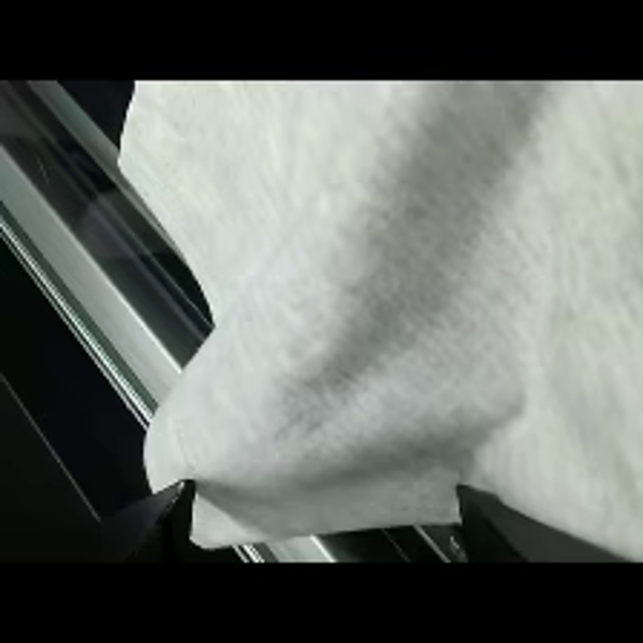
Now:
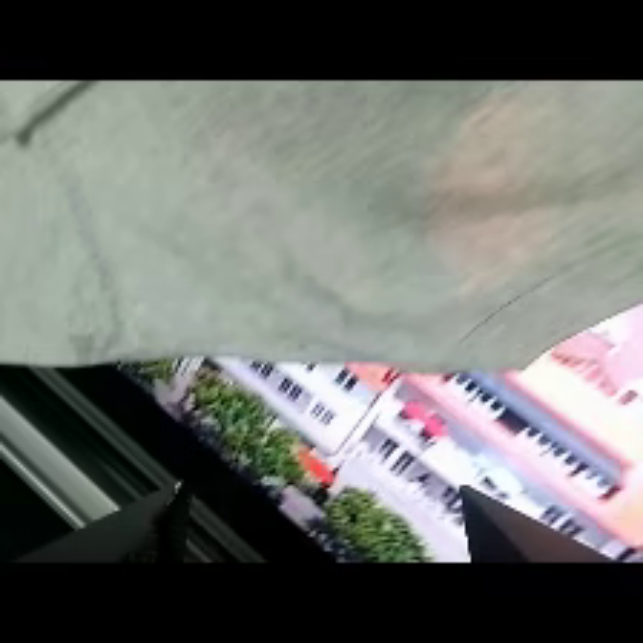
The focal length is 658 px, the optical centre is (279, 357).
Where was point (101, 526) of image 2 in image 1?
on the gripper
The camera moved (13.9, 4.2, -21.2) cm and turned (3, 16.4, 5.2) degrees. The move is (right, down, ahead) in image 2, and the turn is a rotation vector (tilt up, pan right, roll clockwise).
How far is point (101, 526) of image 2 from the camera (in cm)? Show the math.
Match in image 1: it moves with the camera, so can't triangulate
Depth by eye ~ 15.4 cm
